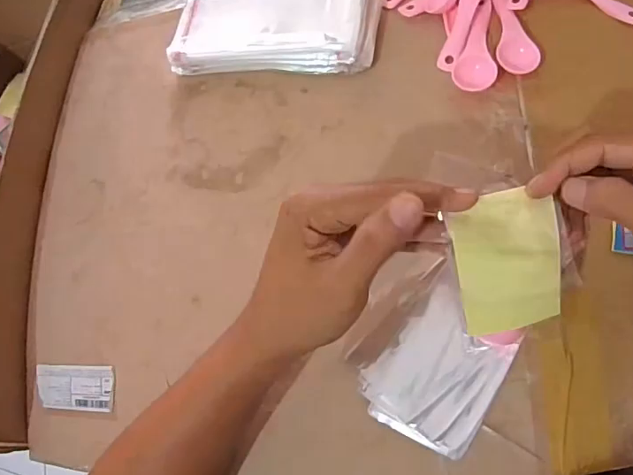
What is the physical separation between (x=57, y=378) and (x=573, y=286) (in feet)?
1.440

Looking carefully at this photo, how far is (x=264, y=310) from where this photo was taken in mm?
297

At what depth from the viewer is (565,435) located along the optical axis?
328 millimetres

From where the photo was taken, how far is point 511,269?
0.948 ft

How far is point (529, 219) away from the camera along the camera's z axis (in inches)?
10.90

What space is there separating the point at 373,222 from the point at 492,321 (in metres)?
0.107

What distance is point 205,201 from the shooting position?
1.482 ft

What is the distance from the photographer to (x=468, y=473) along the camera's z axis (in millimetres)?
338

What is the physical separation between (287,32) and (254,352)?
27.7cm

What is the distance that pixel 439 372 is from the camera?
35.8cm

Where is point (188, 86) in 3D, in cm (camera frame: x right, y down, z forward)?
(-12.5, -13.8, 49.2)

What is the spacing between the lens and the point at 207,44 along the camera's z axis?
466 millimetres

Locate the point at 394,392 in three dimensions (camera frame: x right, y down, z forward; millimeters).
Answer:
(51, 108, 363)

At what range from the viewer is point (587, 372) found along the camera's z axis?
1.106 ft

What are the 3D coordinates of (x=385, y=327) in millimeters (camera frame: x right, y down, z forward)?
(48, 64, 380)
